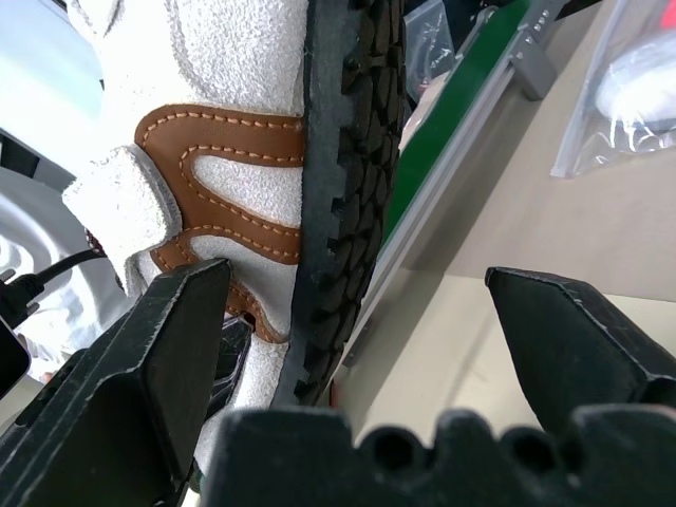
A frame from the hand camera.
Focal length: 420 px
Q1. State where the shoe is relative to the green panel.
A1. The shoe is to the left of the green panel.

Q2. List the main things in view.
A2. Sandal, gripper jaws, plastic bags, green panel

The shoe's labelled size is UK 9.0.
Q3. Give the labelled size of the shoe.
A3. UK 9.0

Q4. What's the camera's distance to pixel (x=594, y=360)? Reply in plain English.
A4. Depth: 6.7 cm.

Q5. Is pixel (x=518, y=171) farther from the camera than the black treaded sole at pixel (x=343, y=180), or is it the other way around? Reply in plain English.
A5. Probably pixel (x=518, y=171).

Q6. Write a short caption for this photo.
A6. White and brown sandal near a black gripper

